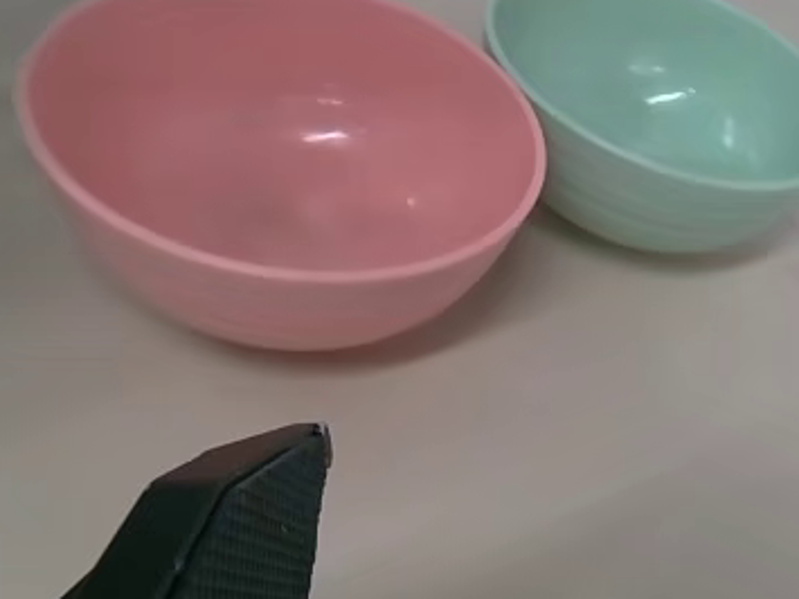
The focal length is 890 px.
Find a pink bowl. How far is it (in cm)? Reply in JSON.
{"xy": [284, 154], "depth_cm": 29.6}
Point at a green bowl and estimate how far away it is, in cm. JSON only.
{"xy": [665, 97], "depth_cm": 37.8}
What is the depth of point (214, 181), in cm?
27.7
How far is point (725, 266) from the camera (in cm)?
33.9
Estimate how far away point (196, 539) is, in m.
0.069
